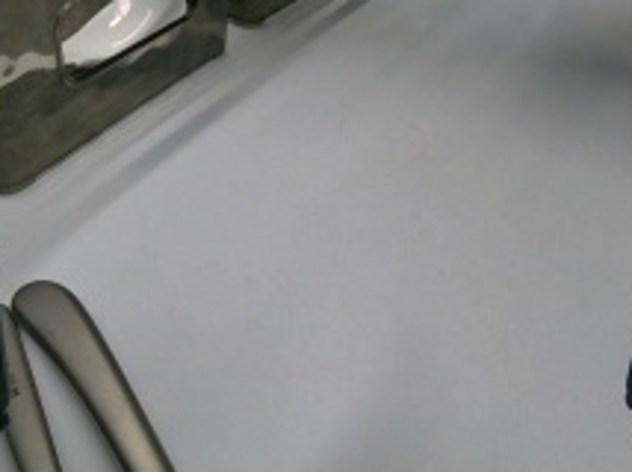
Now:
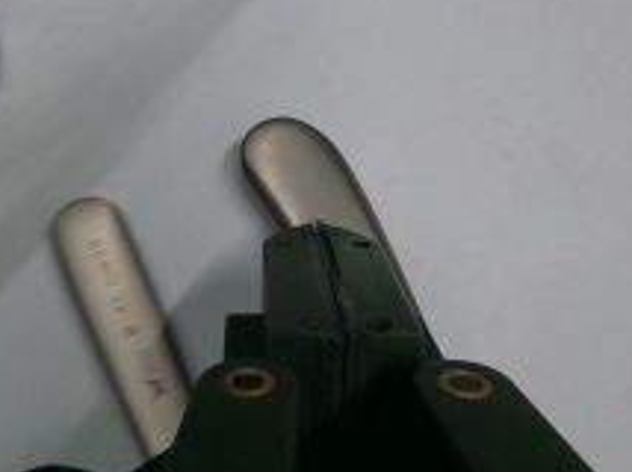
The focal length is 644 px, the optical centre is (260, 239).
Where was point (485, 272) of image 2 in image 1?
[229, 349]
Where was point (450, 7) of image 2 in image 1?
[226, 211]
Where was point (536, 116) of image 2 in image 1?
[271, 266]
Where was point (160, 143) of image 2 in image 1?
[40, 283]
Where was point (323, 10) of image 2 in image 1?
[149, 214]
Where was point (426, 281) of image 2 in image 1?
[191, 354]
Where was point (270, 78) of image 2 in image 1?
[111, 249]
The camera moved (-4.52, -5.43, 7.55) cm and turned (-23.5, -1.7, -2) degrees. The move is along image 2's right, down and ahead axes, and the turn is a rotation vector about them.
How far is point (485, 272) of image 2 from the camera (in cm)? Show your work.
Match in image 1: (229, 349)
Lens distortion: small
Corrected for the turn = (229, 349) rotated by (23.5, 1.7, 2) degrees = (249, 80)
Disparity in x = 249 - 485 = -236 px
Pixels from centre = 249 - 260 = -11 px
Depth = (focal length * move right - pixels from centre * move ahead) / disparity = (644 * (-4.52) - (-11) * 7.55) / (-236) = (-2910.88 - (-83.05)) / (-236) = -2827.83 / (-236) = 12.0 cm
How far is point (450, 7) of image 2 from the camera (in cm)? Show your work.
Match in image 1: (226, 211)
Lens distortion: small
Corrected for the turn = (226, 211) rotated by (23.5, 1.7, 2) degrees = (249, -76)
Disparity in x = 249 - 450 = -201 px
Pixels from centre = 249 - 260 = -11 px
Depth = (focal length * move right - pixels from centre * move ahead) / disparity = (644 * (-4.52) - (-11) * 7.55) / (-201) = (-2910.88 - (-83.05)) / (-201) = -2827.83 / (-201) = 14.1 cm
